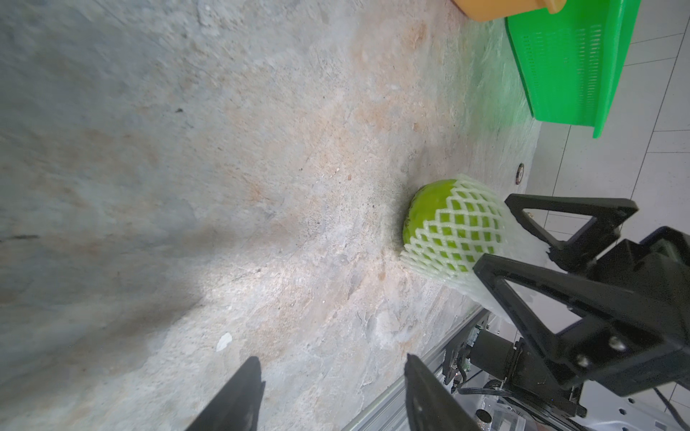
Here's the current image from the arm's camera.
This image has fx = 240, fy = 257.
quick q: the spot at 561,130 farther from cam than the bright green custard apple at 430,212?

yes

